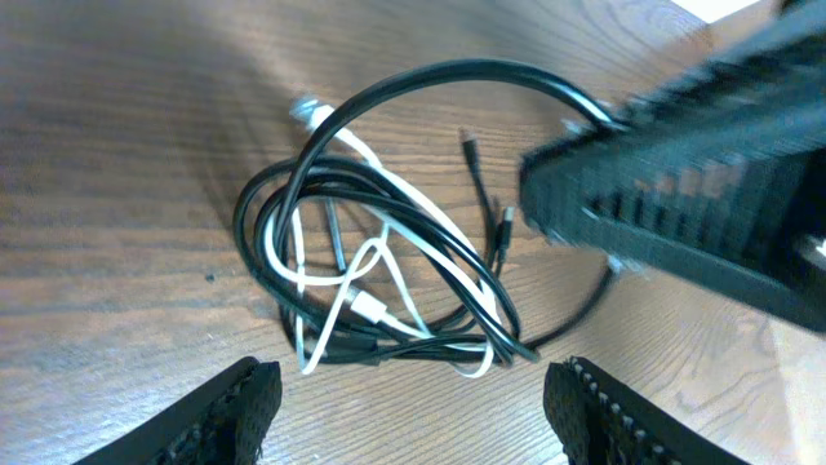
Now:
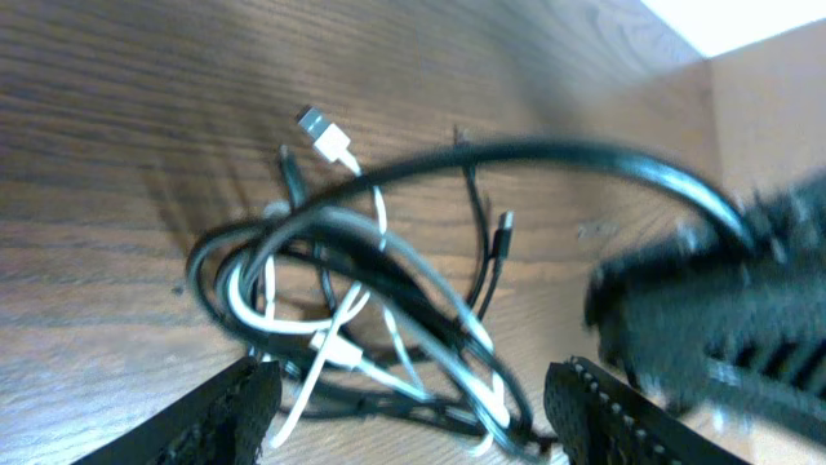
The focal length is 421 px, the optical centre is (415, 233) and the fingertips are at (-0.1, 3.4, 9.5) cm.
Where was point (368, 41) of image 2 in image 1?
[360, 48]
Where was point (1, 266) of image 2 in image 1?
[68, 264]
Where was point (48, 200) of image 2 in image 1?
[99, 209]
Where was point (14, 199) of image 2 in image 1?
[73, 210]
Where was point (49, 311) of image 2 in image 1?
[109, 299]
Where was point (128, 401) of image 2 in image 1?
[177, 371]
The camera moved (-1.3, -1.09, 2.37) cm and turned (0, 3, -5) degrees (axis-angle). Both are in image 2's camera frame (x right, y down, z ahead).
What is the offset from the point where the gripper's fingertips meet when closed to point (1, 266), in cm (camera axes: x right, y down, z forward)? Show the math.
Same point in image 1: (68, 264)
Lens distortion: small
Without the rotation = (68, 264) rotated by (0, -3, 5) degrees = (28, 233)
Shift in y = 233 - 266 = -33 px
Pixels from centre = 233 - 233 = 0 px
Depth = (focal length * move down - pixels from centre * move ahead) / shift = (421 * (-1.09) - 0 * 2.37) / (-33) = (-458.89 - 0) / (-33) = -458.89 / (-33) = 13.9 cm
Right of the camera = (x - centre x) * depth / focal length = (1 - 415) * 13.9 / 421 = -13.7 cm
Down from the camera = (y - centre y) * depth / focal length = (266 - 233) * 13.9 / 421 = 1.1 cm
Offset = (right, down, depth) - fingertips = (-13.7, 1.1, 13.9) - (-0.1, 3.4, 9.5) = (-13.6, -2.3, 4.4) cm
Would closing now pinch that exact spot? no
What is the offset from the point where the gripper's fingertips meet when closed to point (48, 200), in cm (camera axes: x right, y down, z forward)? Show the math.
Same point in image 1: (99, 209)
Lens distortion: small
Without the rotation = (99, 209) rotated by (0, -3, 5) degrees = (67, 178)
Shift in y = 178 - 200 = -22 px
Pixels from centre = 178 - 233 = -55 px
Depth = (focal length * move down - pixels from centre * move ahead) / shift = (421 * (-1.09) - (-55) * 2.37) / (-22) = (-458.89 - (-130.35)) / (-22) = -328.54 / (-22) = 14.9 cm
Right of the camera ≈ -13.2 cm
Down from the camera ≈ -1.2 cm
Offset = (right, down, depth) - fingertips = (-13.2, -1.2, 14.9) - (-0.1, 3.4, 9.5) = (-13.1, -4.6, 5.4) cm
Would closing now pinch that exact spot? no
